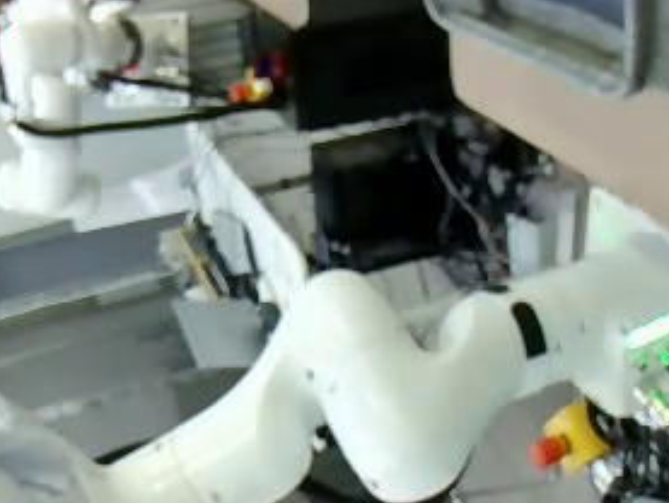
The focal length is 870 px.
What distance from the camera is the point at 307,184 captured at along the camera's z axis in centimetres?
309.1

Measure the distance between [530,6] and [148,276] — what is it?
4.635 m

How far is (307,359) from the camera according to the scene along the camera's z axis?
0.819 metres

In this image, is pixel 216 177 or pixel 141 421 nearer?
pixel 216 177

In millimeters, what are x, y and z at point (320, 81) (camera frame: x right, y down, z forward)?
(-29, -362, 1862)

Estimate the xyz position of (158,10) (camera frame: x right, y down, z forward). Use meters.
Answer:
(-0.425, -0.593, 2.094)

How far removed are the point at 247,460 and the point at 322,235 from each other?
2200 millimetres

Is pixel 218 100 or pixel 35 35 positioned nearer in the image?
pixel 35 35

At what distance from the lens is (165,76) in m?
2.027

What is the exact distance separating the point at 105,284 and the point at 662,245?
15.111 ft

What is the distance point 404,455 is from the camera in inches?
28.95

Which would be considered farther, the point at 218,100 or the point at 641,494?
the point at 218,100

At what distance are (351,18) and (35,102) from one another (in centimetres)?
68.1

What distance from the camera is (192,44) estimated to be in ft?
6.831

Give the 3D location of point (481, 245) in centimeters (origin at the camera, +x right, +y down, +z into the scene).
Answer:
(48.8, -2.3, 291.4)

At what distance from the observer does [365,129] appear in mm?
3034

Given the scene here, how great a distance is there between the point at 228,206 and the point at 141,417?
196.5 cm

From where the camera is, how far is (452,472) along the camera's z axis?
2.491 ft

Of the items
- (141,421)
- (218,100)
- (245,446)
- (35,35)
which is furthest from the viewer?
(141,421)

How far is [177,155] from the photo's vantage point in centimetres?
272.1

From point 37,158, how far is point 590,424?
3.570 feet

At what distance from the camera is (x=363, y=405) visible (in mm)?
764

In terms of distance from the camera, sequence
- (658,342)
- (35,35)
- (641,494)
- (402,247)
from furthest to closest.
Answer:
(402,247), (35,35), (641,494), (658,342)
